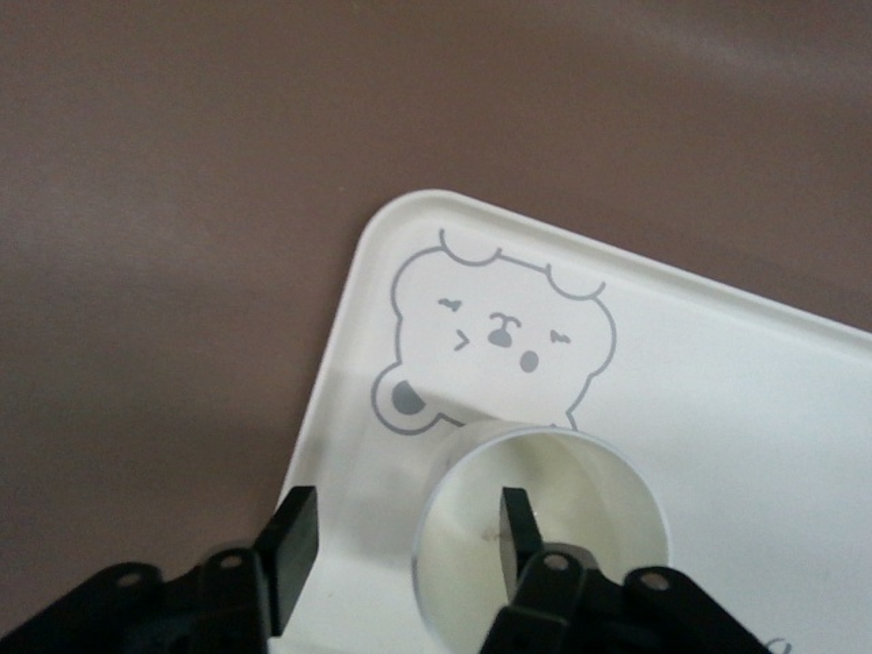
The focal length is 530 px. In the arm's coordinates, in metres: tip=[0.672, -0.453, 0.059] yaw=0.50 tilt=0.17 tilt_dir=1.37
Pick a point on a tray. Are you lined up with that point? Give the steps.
Tray: pixel (483, 312)
Going straight down, the gripper lands at: (400, 485)
Gap right in the picture ≈ 0.037 m
Gap up in the picture ≈ 0.073 m
Picture right, in the arm's axes = (cos(yaw), sin(yaw)) = (cos(0.50), sin(0.50)) = (0.878, 0.479)
Picture up, in the arm's axes = (-sin(yaw), cos(yaw)) = (-0.479, 0.878)
Move = gap right × picture right + gap up × picture up = 0.037 × (0.878, 0.479) + 0.073 × (-0.479, 0.878) = (-0.002, 0.082) m
Target = tip + move = (0.672, -0.453) + (-0.002, 0.082) = (0.670, -0.371) m
Length of the move = √((-0.002)² + 0.082²) = 0.082 m
Lined up (within 0.02 m)? 0.082 ≥ 0.02, so no
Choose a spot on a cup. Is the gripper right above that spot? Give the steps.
Cup: pixel (592, 500)
Going straight down, the gripper lands at: (400, 485)
Gap right in the picture ≈ 0.068 m
Gap up in the picture ≈ 0.002 m
Picture right, in the arm's axes = (cos(yaw), sin(yaw)) = (cos(0.50), sin(0.50)) = (0.878, 0.479)
Picture up, in the arm's axes = (-sin(yaw), cos(yaw)) = (-0.479, 0.878)
Move = gap right × picture right + gap up × picture up = 0.068 × (0.878, 0.479) + 0.002 × (-0.479, 0.878) = (0.059, 0.034) m
Target = tip + move = (0.672, -0.453) + (0.059, 0.034) = (0.731, -0.419) m
Length of the move = √(0.059² + 0.034²) = 0.068 m
Lined up (within 0.02 m)? 0.068 ≥ 0.02, so no
